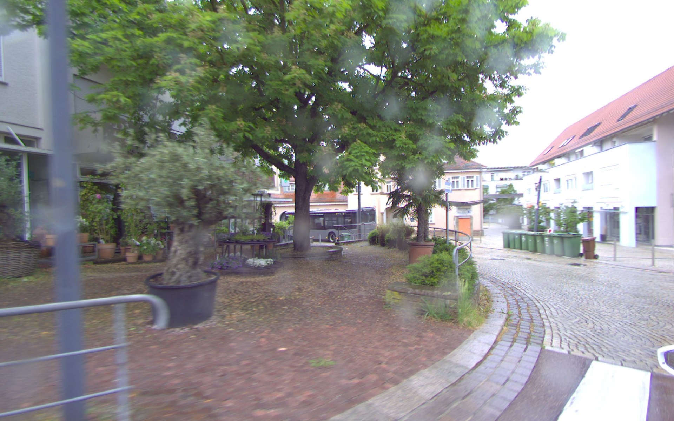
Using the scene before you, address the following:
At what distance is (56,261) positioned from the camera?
6919 millimetres

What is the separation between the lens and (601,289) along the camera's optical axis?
795 centimetres

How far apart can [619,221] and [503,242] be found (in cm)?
1170

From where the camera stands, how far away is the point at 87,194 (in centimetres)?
976

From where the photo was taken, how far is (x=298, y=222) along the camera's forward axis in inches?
426

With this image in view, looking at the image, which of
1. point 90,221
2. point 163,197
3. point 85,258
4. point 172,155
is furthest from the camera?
point 90,221

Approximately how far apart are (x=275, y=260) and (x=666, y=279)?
416 inches

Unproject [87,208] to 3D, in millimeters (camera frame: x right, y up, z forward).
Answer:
(-7152, 109, 9793)

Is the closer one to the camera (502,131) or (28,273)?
(28,273)

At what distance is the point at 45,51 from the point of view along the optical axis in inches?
86.8

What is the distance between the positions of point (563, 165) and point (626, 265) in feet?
96.5

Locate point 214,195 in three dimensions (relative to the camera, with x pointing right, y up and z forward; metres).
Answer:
(-1.70, 0.22, 4.69)

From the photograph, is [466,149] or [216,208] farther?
[466,149]

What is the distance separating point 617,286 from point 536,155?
50944mm

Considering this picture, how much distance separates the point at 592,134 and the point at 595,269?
2865 cm

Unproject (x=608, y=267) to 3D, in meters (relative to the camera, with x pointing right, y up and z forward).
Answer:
(9.46, -1.85, 12.16)

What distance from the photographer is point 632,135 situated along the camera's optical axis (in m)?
29.9

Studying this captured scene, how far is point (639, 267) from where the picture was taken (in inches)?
468

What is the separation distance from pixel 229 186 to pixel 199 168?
474mm

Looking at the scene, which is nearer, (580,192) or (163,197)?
(163,197)

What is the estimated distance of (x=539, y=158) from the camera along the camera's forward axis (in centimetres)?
4914

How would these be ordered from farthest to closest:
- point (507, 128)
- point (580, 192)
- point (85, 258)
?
point (580, 192)
point (507, 128)
point (85, 258)

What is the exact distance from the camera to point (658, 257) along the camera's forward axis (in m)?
14.7
